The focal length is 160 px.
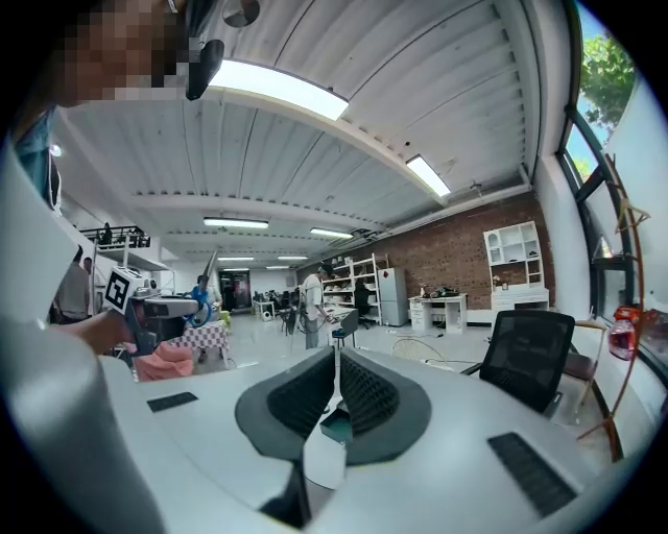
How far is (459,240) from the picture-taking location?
3.494m

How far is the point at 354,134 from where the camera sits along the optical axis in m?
1.534

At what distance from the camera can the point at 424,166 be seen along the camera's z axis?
1.814 m

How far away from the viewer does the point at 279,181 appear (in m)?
2.603

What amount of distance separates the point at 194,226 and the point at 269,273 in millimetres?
4197

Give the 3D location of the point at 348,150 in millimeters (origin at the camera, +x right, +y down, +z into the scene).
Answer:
(191, -1784, 2038)

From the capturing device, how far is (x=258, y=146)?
172.1cm

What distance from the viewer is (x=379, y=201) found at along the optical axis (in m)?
3.709

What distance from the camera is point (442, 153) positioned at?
1.984 m

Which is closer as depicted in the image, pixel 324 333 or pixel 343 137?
pixel 343 137

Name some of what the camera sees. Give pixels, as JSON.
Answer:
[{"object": "container", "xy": [339, 425]}]

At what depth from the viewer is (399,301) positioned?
452.0 cm

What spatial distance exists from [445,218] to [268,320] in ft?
26.407

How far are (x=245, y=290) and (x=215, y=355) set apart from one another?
4291 mm

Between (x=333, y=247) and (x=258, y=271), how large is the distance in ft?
12.423

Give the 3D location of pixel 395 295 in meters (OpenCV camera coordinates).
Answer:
(1.775, 0.794, 4.489)

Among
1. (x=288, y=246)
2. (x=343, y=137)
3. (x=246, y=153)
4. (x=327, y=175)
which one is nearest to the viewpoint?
(x=343, y=137)
